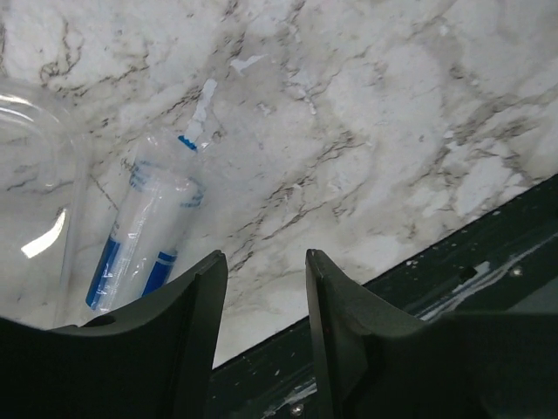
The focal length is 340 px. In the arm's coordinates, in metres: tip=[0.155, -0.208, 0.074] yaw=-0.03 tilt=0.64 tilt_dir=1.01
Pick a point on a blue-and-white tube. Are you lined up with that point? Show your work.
Blue-and-white tube: at (144, 231)
Spot straight below the gripper: (232, 213)
Gap right in the picture ≈ -0.049 m
Gap up in the picture ≈ 0.006 m, ignoring height (the point only appears below the landing spot because of the viewpoint)
Picture right, in the arm's axes = (cos(yaw), sin(yaw)) = (cos(-0.03), sin(-0.03)) = (1.000, -0.030)
Picture up, in the arm's axes = (-sin(yaw), cos(yaw)) = (0.030, 1.000)
Move = gap right × picture right + gap up × picture up = -0.049 × (1.000, -0.030) + 0.006 × (0.030, 1.000) = (-0.049, 0.007) m
New position = tip + move = (0.155, -0.208) + (-0.049, 0.007) = (0.106, -0.201) m
Distance to move = √((-0.049)² + 0.007²) = 0.049 m
Lined up (within 0.02 m)? 0.049 ≥ 0.02, so no
